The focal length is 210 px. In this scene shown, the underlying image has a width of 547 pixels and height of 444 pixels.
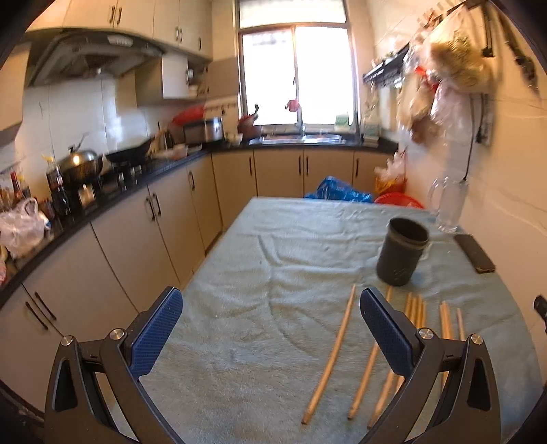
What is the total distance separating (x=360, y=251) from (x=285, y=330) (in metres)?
0.239

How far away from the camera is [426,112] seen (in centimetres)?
68.2

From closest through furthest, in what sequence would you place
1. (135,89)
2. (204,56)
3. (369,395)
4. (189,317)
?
(369,395) < (189,317) < (135,89) < (204,56)

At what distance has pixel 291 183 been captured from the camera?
155.2 centimetres

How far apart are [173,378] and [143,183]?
0.949m

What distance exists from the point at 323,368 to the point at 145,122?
6.346 feet

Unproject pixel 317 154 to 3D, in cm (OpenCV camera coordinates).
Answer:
(32.4, -52.3, 140.9)

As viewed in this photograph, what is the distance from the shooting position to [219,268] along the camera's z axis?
1.276ft

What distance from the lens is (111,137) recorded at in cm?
106.2

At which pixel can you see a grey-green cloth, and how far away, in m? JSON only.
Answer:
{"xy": [260, 273], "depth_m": 0.375}

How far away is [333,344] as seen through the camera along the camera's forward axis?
24.0cm

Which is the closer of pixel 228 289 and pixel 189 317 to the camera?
pixel 189 317

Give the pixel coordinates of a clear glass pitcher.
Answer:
(448, 202)

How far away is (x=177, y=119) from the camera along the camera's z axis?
163.4 cm

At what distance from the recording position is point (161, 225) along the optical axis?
1056 millimetres

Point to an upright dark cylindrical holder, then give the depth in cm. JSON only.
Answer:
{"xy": [402, 253], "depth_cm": 28.8}

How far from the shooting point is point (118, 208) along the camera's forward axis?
2.414 ft

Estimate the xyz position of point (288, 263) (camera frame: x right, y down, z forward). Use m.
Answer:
(0.030, 0.069, 0.398)

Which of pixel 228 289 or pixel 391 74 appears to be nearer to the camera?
pixel 228 289

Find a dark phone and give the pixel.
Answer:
[475, 253]

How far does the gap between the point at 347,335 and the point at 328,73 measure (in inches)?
84.72
